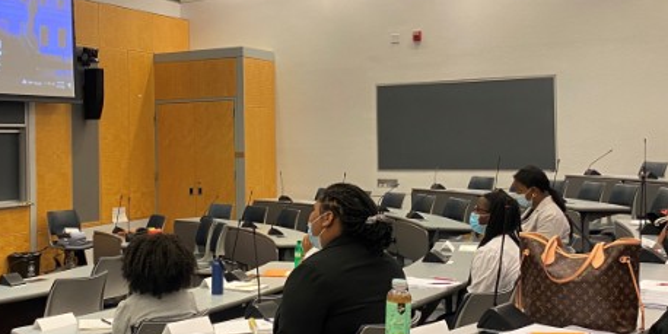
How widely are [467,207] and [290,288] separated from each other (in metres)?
5.32

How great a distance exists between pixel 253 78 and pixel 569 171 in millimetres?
4066

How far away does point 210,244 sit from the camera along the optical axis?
21.4 feet

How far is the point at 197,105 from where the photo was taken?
33.8 ft

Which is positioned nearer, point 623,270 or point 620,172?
point 623,270

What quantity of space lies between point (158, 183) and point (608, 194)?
18.4 ft

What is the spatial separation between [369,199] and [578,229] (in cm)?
316

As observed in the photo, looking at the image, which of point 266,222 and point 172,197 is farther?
point 172,197

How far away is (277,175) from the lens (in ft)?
36.1

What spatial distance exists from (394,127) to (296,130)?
139cm

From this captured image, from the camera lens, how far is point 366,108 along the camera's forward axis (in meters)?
10.6

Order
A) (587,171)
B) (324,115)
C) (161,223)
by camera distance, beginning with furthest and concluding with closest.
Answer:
1. (324,115)
2. (587,171)
3. (161,223)

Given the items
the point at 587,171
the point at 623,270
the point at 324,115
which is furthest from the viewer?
the point at 324,115

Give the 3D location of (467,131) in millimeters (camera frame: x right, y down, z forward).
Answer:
(1619, -427, 9975)

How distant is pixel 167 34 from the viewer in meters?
10.9

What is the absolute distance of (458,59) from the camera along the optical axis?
10039 mm

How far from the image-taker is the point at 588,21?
31.1 feet

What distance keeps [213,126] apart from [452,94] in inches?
120

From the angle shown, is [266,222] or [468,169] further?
[468,169]

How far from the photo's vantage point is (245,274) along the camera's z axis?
169 inches

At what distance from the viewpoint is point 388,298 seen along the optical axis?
7.54 feet

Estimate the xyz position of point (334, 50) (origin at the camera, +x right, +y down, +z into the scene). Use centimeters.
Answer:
(0, -155, 1070)

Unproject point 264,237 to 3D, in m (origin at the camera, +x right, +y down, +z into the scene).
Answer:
(-0.51, 0.51, 5.83)
